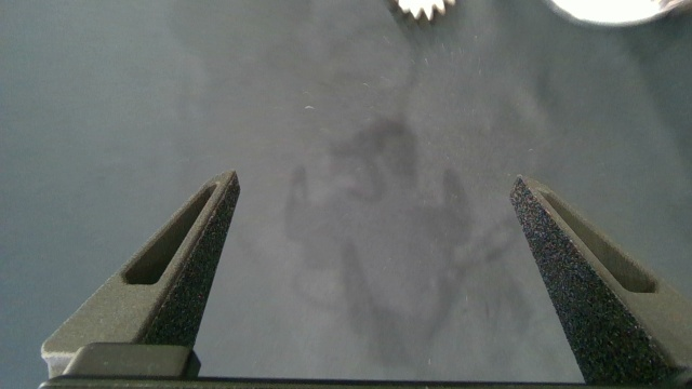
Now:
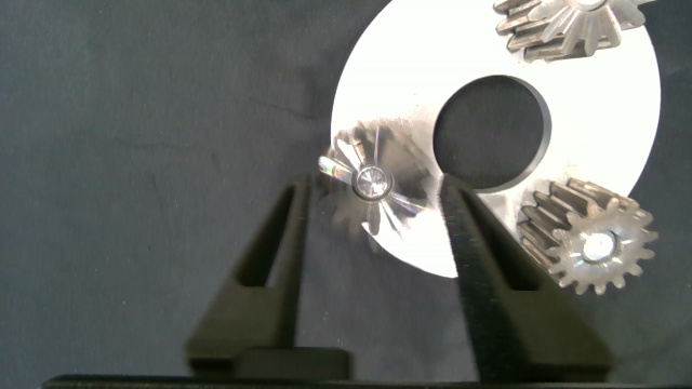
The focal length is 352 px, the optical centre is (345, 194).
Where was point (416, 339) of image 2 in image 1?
[535, 82]
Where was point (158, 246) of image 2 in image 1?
out of view
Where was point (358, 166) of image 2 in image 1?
out of view
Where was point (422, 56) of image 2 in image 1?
out of view
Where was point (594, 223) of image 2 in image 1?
out of view
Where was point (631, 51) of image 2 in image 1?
out of view
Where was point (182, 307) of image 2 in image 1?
[362, 13]
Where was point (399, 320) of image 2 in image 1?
[526, 60]
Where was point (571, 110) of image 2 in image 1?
out of view
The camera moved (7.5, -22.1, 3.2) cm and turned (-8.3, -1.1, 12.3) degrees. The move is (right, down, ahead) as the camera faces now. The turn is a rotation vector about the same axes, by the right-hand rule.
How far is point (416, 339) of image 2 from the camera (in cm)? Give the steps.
In image 1: (535, 82)
Lens distortion: small
With the camera's turn undone = (535, 82) rotated by (8.3, 1.1, -12.3) degrees = (521, -21)
Disparity in y = -21 - 339 = -360 px
Pixels from centre = -21 - 194 = -215 px
Depth = (focal length × move down - pixels from centre × move ahead) / disparity = (352 × (-22.1) - (-215) × 3.2) / (-360) = (-7779.2 - (-688)) / (-360) = -7091.2 / (-360) = 19.7 cm
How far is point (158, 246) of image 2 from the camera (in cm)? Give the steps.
In image 1: out of view, so can't triangulate
Estimated depth ≈ 17.9 cm
